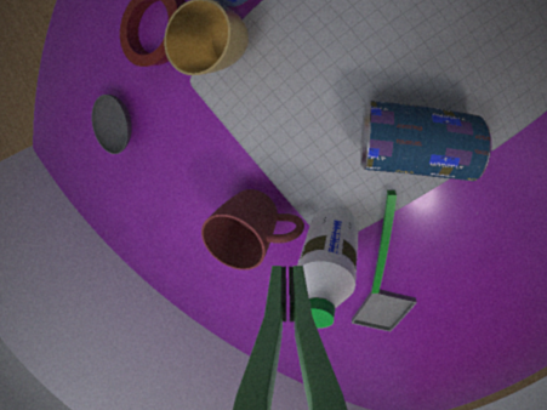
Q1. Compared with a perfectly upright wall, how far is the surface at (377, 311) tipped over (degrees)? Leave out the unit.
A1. 90

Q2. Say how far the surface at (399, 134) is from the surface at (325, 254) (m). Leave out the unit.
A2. 0.128

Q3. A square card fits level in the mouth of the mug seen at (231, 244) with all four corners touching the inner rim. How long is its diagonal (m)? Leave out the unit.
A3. 0.074

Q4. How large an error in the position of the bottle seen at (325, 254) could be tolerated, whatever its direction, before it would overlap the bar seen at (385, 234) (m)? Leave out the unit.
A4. 0.031

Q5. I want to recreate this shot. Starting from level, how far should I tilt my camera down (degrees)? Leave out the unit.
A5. 55

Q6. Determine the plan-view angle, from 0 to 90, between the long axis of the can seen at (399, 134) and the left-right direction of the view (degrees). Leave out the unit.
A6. 3

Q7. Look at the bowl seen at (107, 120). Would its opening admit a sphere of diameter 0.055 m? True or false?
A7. True.

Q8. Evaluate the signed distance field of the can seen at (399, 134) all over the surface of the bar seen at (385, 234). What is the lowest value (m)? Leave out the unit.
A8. 0.040

